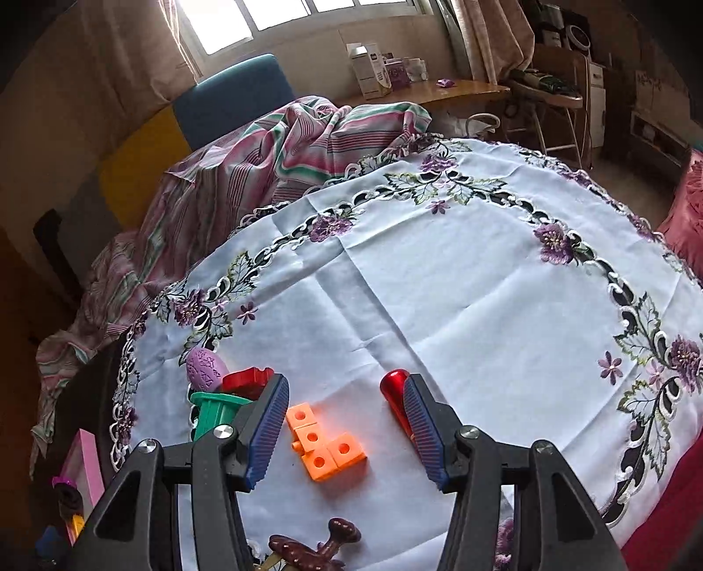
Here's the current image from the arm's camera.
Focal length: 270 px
(1) i need the depth for the white embroidered tablecloth @ (439, 281)
Solution: 245 mm
(2) Find the depth of point (527, 234).
Solution: 241 mm
(3) the depth at the red block @ (246, 378)?
Solution: 213 mm
